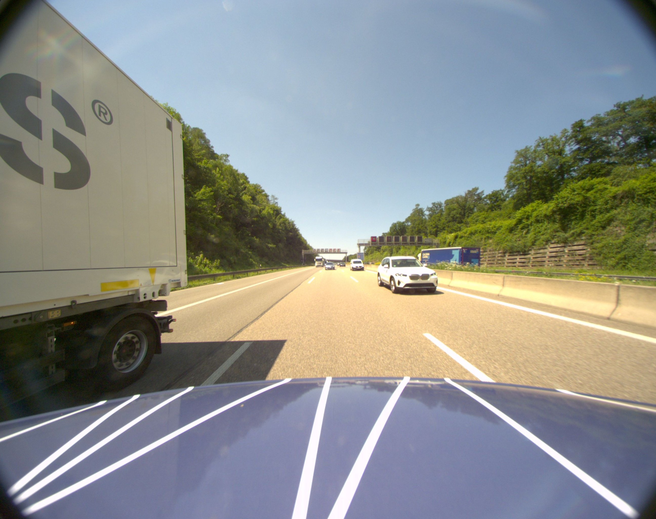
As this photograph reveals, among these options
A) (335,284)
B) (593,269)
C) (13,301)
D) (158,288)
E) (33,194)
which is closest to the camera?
(13,301)

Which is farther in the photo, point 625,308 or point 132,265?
point 625,308

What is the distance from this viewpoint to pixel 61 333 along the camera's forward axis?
226 cm

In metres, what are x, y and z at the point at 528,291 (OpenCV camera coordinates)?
(6.52, 0.98, 7.56)

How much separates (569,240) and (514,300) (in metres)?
31.7

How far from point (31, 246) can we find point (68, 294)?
527mm

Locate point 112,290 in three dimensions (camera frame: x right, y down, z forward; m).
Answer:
(-2.58, 0.34, 2.73)

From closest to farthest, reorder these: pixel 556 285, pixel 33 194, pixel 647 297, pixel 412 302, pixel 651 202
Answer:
pixel 33 194, pixel 647 297, pixel 556 285, pixel 412 302, pixel 651 202

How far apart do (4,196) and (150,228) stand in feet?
4.91

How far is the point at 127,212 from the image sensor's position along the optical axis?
2.96 m

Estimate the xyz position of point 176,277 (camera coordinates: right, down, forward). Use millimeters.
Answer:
(-2570, 253, 3871)

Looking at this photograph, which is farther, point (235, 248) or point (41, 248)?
point (235, 248)

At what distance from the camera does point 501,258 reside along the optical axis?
3982 centimetres

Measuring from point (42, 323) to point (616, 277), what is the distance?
33.2 meters

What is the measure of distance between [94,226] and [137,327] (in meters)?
1.51

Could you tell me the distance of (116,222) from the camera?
2.82 m

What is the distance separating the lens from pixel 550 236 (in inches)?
1238

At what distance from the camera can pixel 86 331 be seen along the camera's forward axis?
275cm

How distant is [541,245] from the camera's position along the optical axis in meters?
32.4

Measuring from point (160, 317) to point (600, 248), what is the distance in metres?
39.0

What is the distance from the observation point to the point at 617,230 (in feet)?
79.8

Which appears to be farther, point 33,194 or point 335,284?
point 335,284

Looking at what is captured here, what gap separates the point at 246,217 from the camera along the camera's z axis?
200ft
